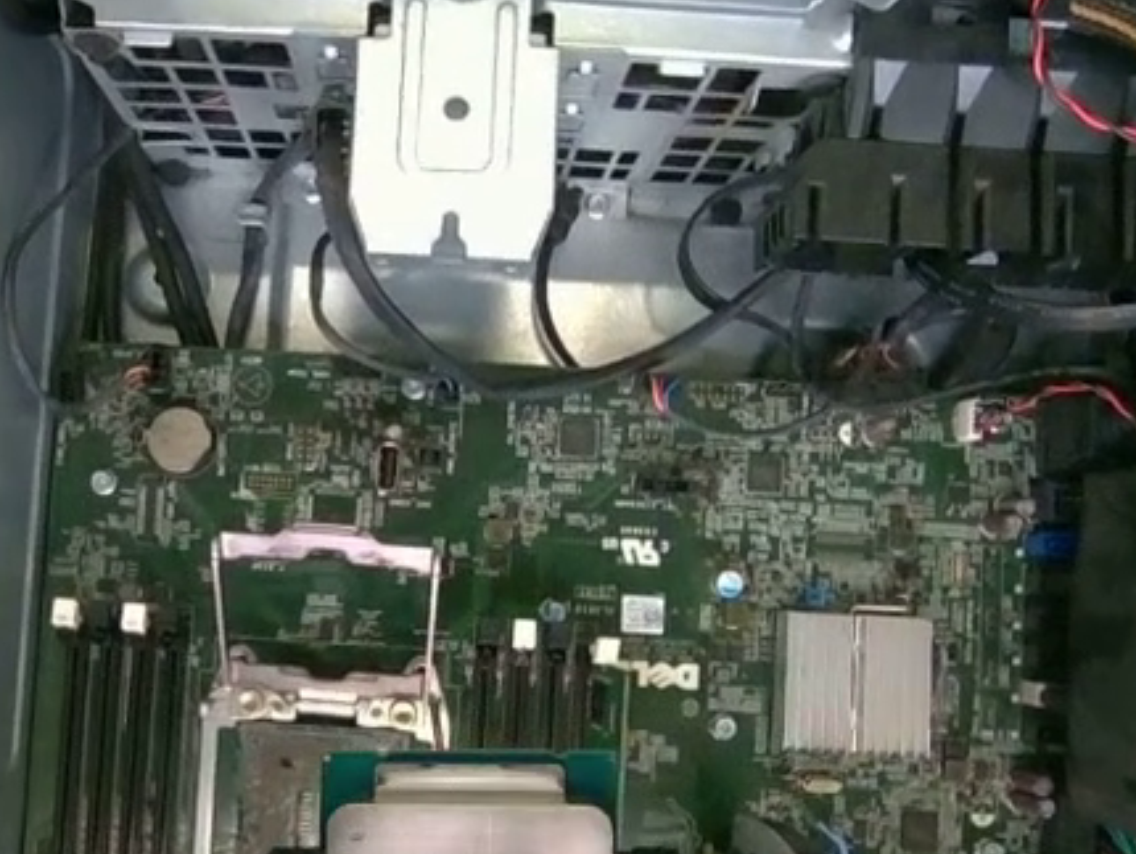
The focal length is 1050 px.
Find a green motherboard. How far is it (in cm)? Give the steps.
Position in the image: (775, 614)
Edge pixels: (39, 671), (1019, 674)
Size in pixels = sqrt((1019 - 39)**2 + (674 - 671)**2) = 980 px
Physical size ~ 30.0 cm
Depth = focal length * physical size / size in pixels = 1050 * 30.0 / 980 = 32.1 cm
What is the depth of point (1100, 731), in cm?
28.1
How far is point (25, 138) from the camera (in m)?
0.293
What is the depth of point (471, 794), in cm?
16.1
